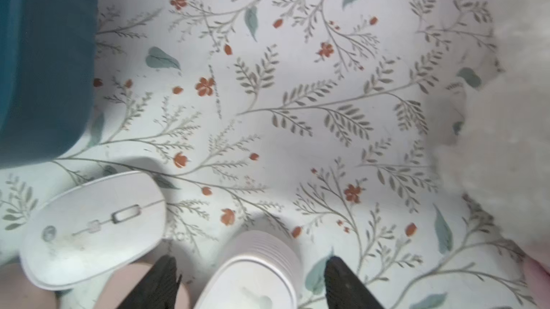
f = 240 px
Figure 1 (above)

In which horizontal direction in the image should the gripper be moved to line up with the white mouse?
left
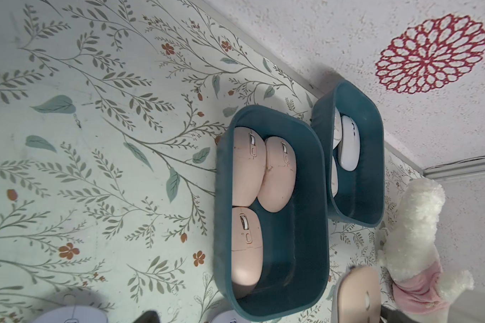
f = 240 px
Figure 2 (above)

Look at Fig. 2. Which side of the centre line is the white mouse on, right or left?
right
